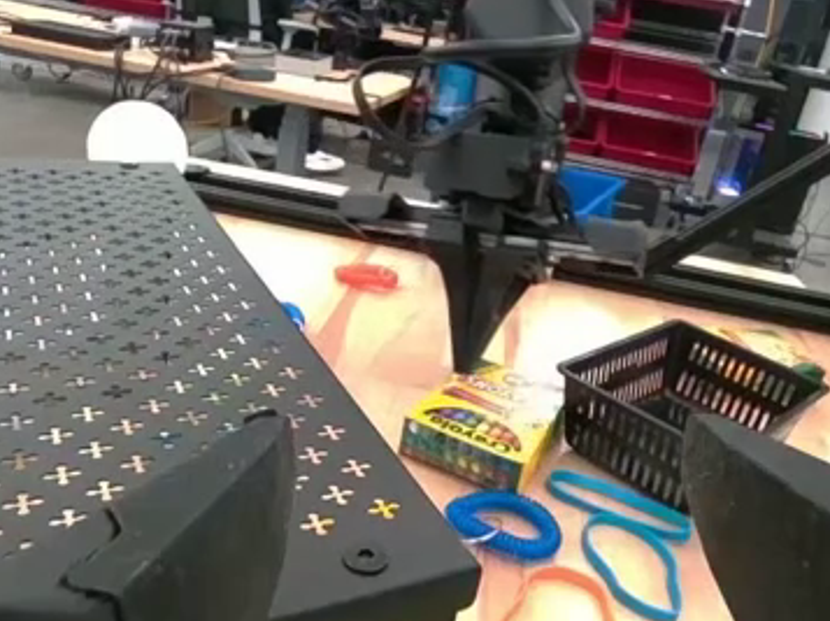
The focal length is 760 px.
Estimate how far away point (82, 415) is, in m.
0.191
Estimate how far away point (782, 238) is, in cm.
376.3
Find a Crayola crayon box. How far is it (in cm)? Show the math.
Location: (480, 429)
Edge pixels: (422, 401), (547, 446)
Apparent size = sqrt((547 - 422)^2 + (446 - 401)^2) = 133 px
Actual size ≈ 7.6 cm
Depth = focal length * actual size / apparent size = 760 * 7.6 / 133 = 43.4 cm
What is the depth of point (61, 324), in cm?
22.7
